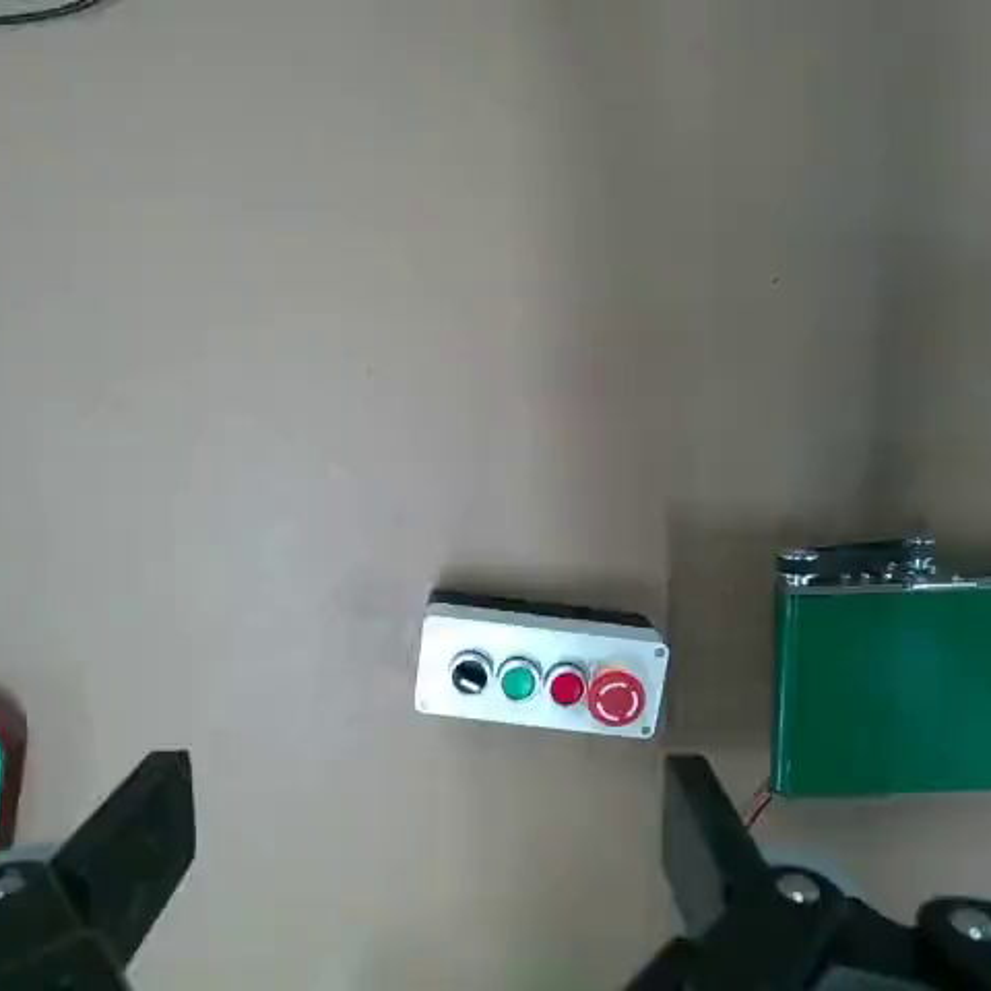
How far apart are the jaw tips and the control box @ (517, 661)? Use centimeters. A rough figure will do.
40

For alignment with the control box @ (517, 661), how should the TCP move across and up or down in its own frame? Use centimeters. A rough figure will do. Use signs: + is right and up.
3, -10

